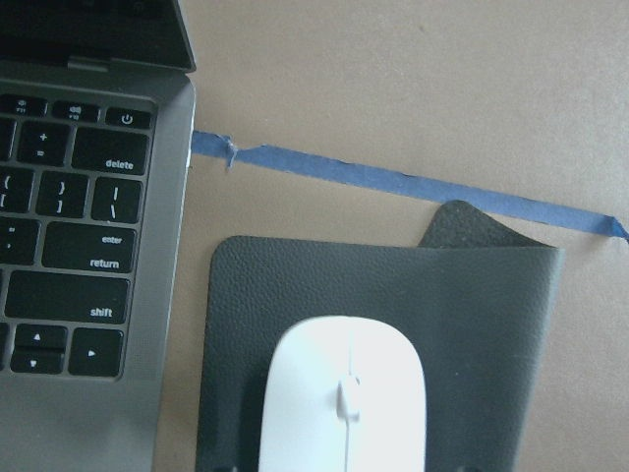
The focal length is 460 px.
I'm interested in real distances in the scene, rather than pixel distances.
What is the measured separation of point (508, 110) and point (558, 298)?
0.089 metres

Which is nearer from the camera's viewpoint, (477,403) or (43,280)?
(43,280)

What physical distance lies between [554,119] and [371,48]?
93 millimetres

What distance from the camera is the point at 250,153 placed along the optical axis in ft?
0.627

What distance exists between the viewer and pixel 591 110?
0.221m

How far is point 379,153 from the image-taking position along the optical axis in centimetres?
20.0

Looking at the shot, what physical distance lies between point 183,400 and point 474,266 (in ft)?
0.425

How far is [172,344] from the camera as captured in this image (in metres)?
0.177

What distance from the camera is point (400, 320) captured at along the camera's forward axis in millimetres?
190

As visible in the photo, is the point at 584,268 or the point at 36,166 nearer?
the point at 36,166

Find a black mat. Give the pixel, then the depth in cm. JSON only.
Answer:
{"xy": [472, 315], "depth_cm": 19.2}

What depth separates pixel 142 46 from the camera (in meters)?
0.163

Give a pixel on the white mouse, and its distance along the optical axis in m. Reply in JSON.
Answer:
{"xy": [342, 392], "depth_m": 0.139}

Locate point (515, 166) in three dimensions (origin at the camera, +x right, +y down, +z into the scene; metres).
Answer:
(0.092, -0.033, 0.210)

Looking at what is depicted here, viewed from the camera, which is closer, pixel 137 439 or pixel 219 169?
pixel 137 439

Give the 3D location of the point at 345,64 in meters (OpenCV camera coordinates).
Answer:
(0.014, -0.077, 0.203)

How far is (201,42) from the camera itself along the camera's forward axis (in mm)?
194

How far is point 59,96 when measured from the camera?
17.4cm

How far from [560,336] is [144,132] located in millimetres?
197
